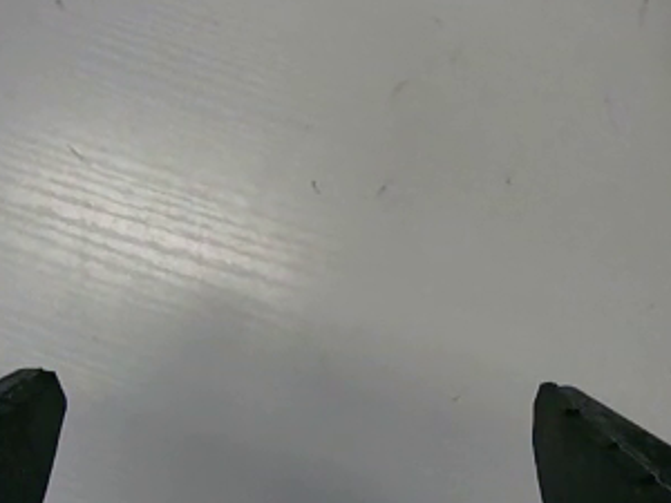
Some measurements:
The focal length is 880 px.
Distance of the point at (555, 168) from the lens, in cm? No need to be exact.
36 cm
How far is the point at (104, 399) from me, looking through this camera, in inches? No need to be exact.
13 in
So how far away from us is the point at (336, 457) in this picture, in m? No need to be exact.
0.34 m
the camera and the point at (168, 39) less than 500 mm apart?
Yes
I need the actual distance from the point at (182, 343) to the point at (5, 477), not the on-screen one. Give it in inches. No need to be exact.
8 in
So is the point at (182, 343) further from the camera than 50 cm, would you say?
No
